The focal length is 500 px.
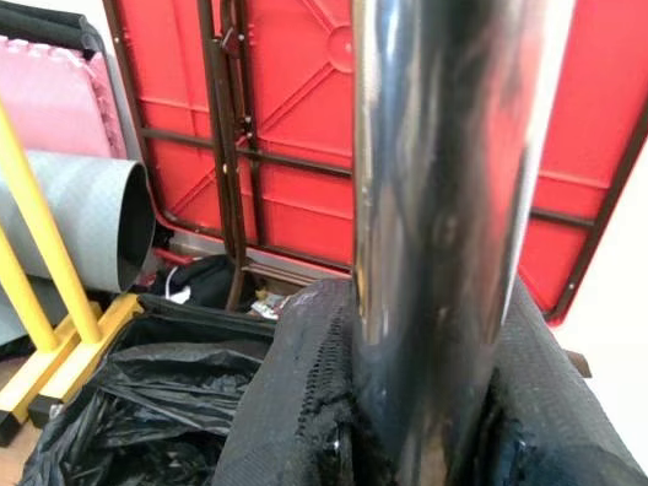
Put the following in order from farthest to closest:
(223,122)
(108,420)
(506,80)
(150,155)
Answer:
1. (150,155)
2. (223,122)
3. (108,420)
4. (506,80)

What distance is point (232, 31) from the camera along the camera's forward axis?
2.525 ft

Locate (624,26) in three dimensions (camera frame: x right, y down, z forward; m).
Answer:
(0.378, -0.273, 0.611)

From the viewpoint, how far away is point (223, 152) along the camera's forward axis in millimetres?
877

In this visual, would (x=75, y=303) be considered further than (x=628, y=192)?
Yes

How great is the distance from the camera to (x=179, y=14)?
835 millimetres

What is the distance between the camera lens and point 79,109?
1030mm

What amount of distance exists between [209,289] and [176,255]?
0.574 ft

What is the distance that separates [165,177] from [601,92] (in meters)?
0.821

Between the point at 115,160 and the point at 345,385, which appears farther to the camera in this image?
the point at 115,160

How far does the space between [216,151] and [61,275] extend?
0.381m

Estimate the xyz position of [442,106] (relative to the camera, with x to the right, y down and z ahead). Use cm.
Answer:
(1.3, -1.5, 5.4)

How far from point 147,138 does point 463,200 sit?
3.439 feet

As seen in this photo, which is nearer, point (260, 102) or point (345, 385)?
point (345, 385)

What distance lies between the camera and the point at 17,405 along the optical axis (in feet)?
3.167

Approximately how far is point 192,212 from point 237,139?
27.5cm

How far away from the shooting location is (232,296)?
3.409 ft

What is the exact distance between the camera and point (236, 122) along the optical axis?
0.863 m

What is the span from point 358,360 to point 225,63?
0.795m

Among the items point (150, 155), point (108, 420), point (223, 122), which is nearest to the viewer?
point (108, 420)

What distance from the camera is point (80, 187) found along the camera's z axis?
3.123 feet

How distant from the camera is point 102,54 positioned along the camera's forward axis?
39.75 inches

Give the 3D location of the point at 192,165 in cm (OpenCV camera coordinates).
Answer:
(-26.5, -15.7, 101.4)
